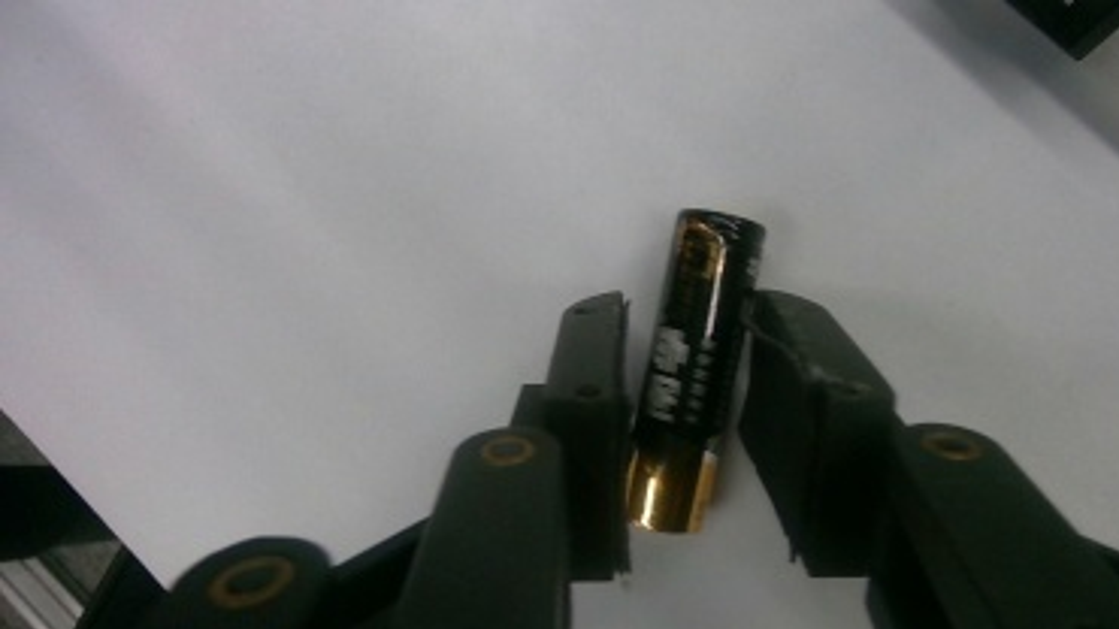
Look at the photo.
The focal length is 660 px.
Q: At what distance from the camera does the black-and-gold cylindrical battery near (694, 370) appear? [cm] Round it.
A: 9 cm.
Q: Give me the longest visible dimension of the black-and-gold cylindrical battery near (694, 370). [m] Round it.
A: 0.05 m.
